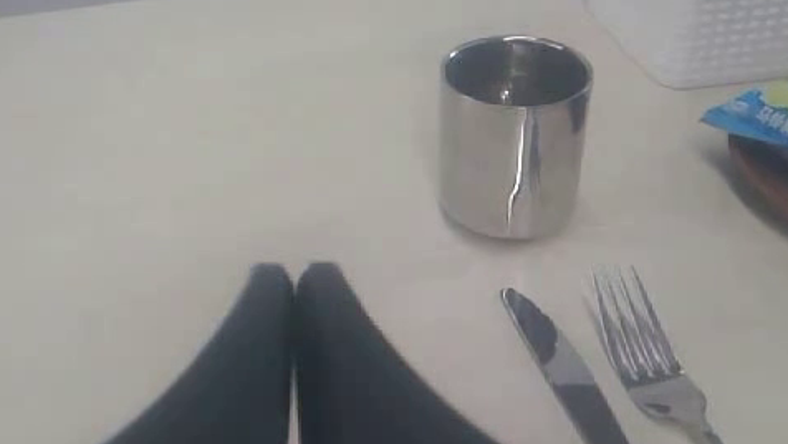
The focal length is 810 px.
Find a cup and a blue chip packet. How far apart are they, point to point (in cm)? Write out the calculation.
Cup: at (510, 139), depth ≈ 34.4 cm
Blue chip packet: at (787, 115), depth ≈ 36.7 cm
Difference across the image ≈ 12.9 cm
Depth difference = 36.7 - 34.4 = 2.3 cm
Total distance = √(difference across the image² + depth difference²) = √(12.9² + 2.3²) = 13.1 cm
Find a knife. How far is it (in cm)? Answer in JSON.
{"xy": [562, 365], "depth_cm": 31.8}
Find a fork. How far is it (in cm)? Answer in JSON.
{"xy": [664, 393], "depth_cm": 30.2}
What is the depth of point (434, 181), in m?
0.43
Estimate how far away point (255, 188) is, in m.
0.43
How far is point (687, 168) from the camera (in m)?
0.42
